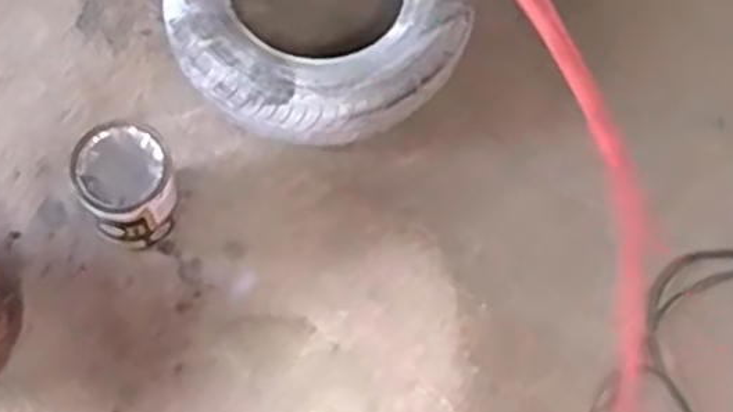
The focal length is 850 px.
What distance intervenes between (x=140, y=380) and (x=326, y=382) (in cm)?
30.8

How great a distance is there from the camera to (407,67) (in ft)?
4.801

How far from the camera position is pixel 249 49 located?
56.94 inches

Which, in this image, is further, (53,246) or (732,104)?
(732,104)

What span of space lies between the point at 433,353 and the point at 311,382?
0.707ft

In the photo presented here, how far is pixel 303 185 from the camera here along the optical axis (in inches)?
60.90

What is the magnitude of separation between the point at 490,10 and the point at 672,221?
19.10 inches

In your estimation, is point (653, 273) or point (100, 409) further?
point (653, 273)

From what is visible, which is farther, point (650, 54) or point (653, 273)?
point (650, 54)

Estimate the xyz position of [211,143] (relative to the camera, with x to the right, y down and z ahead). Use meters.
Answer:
(-0.288, -0.115, 1.544)

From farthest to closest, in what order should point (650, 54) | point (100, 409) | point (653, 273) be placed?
point (650, 54) > point (653, 273) > point (100, 409)

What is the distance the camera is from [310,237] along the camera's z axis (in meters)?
1.505

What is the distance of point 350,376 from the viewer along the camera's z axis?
144.5cm

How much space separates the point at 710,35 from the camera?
5.440 feet

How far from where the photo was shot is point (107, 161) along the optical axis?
4.217 feet

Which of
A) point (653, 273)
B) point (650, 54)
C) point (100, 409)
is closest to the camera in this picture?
point (100, 409)

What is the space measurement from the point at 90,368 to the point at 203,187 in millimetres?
371

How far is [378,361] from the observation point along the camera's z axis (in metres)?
1.461

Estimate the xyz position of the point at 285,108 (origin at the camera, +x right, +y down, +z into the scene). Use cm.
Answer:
(-14.1, -16.6, 144.0)

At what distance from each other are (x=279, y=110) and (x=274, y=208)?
18.5 centimetres

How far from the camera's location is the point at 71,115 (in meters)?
1.531

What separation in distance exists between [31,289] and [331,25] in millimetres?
761

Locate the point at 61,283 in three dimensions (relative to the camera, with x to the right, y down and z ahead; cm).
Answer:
(-52.9, 13.7, 141.6)
